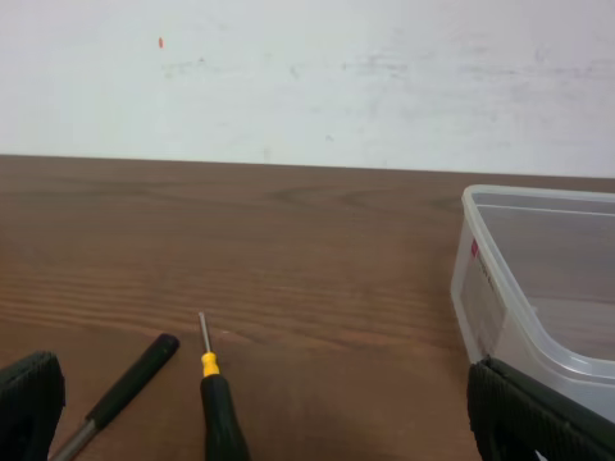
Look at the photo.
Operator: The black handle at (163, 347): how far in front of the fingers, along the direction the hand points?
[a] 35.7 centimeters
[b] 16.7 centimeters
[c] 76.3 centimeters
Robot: b
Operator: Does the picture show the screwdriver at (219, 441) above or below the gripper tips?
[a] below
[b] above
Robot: a
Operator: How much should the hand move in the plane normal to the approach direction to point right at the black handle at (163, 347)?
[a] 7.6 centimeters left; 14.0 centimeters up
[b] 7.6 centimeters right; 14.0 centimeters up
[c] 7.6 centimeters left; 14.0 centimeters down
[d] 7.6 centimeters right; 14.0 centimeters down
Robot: c
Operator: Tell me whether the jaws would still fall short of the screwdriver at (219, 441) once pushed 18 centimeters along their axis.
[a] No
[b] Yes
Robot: a
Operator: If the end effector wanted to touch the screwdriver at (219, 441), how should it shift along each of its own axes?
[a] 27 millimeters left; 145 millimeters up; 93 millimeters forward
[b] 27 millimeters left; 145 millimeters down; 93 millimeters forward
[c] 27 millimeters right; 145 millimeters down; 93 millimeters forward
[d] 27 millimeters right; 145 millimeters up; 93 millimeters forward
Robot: b
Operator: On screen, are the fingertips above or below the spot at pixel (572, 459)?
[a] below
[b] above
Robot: b
